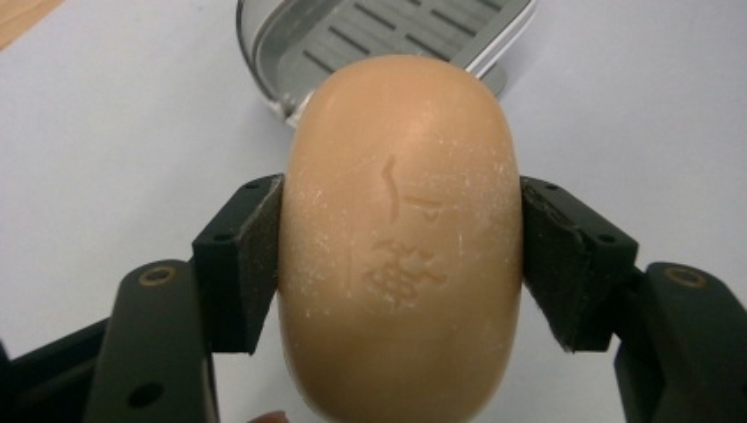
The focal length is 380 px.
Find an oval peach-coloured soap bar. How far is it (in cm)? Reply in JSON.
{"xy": [400, 221], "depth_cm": 7.5}
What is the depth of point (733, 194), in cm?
19.1
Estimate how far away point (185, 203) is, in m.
0.183
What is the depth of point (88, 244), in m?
0.178
